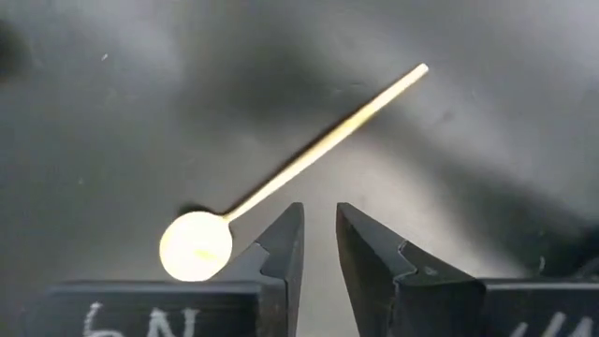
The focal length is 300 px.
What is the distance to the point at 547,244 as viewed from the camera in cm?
19.8

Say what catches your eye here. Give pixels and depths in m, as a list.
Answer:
- loose gold spoon (280, 178): 0.189 m

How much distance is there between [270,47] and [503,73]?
12.8 cm

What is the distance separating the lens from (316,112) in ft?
0.576

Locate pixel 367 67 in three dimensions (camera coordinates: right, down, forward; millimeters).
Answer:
(38, -55, 167)

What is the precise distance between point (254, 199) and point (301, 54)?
9.2cm

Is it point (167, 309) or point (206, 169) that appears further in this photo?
point (206, 169)

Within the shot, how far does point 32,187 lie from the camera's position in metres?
0.195

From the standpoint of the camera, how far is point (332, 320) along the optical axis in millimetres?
224

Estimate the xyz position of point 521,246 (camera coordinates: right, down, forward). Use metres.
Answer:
(0.147, 0.052, 0.199)

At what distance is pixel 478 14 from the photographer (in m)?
0.157

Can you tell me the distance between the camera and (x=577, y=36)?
6.26 inches

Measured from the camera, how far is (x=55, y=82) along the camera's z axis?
17.3 cm

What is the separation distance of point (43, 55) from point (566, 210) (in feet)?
1.066

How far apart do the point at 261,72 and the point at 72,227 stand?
16.6cm

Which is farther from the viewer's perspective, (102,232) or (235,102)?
(102,232)

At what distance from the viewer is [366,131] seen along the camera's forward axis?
17.8 cm
